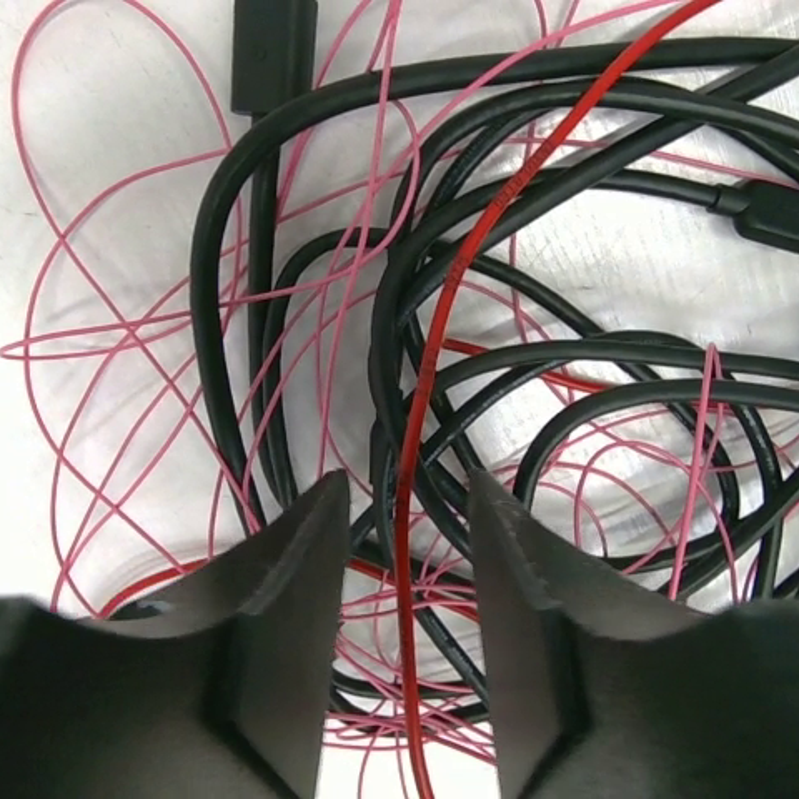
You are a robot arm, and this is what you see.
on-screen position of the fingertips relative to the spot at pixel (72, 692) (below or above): above
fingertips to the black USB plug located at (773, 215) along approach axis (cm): 6
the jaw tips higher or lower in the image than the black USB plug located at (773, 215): lower
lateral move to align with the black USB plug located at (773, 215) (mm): 93 to the right
